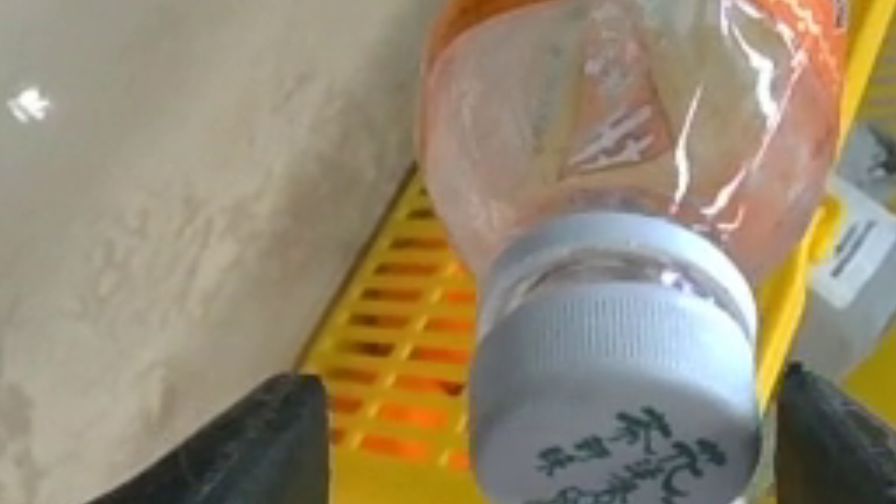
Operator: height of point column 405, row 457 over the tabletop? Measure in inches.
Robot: 3.8
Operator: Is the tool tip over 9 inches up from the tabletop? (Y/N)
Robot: Y
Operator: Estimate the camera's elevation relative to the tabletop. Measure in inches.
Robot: 17.4
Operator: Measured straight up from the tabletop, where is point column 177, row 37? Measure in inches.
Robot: 0.0
